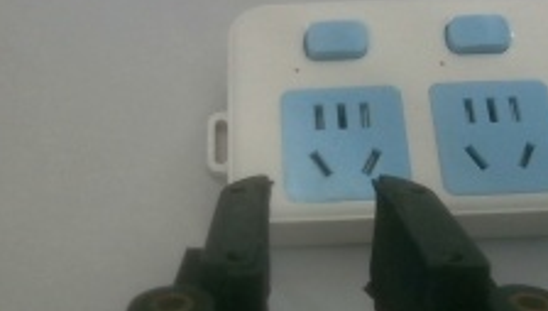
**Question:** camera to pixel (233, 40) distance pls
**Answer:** Around 0.163 m.

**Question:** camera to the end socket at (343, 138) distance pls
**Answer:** Around 0.148 m.

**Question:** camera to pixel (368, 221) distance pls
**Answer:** Around 0.142 m.

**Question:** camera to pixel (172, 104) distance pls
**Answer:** Around 0.187 m.

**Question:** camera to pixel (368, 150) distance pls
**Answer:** Around 0.146 m.

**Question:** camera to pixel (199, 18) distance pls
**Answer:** Around 0.201 m.

